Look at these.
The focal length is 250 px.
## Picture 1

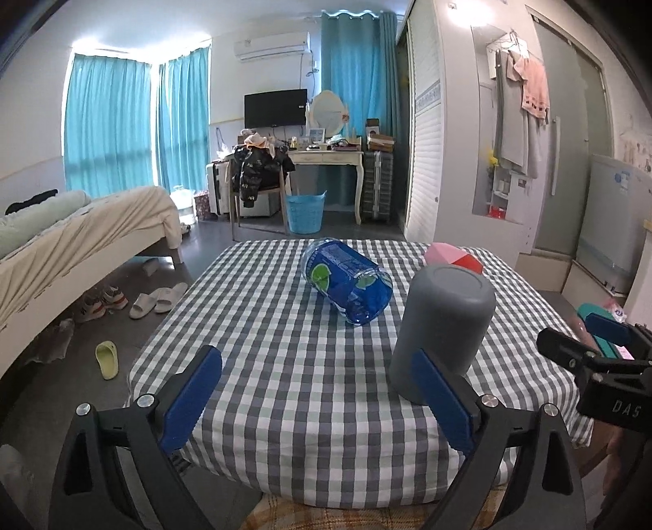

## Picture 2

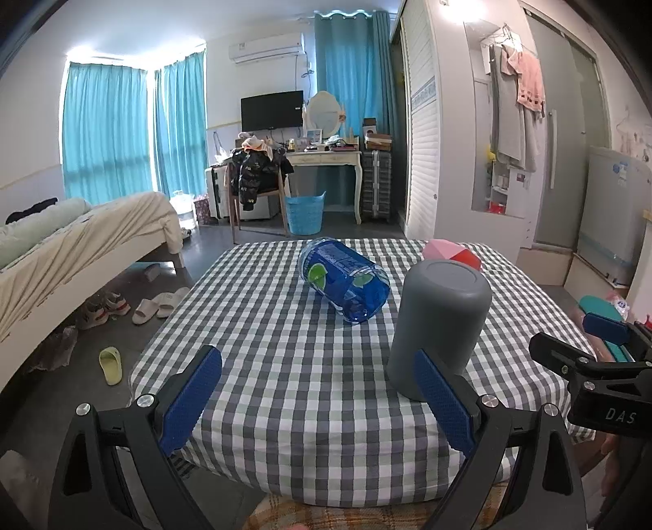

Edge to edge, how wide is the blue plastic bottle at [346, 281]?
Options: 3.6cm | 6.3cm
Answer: 6.3cm
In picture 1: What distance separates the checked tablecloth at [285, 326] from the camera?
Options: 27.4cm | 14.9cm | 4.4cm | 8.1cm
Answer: 27.4cm
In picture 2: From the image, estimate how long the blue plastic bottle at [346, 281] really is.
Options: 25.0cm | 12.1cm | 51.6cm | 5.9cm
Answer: 12.1cm
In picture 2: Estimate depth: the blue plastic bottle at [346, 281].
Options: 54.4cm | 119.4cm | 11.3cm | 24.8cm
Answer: 24.8cm
